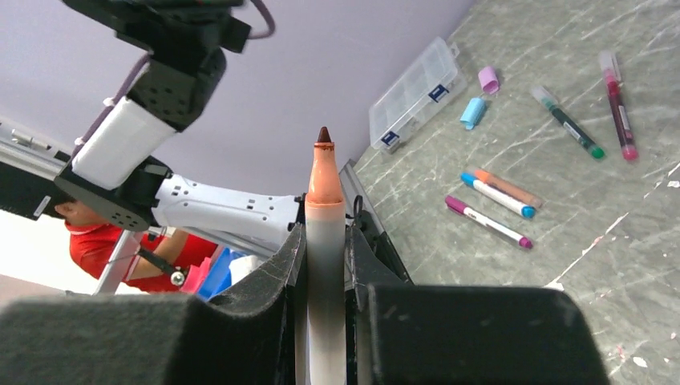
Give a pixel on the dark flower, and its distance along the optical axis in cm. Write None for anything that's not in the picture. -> None
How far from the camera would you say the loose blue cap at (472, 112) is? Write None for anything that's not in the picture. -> About 50.1cm
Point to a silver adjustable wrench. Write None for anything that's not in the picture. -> None
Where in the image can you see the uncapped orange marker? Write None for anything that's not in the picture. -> (325, 265)
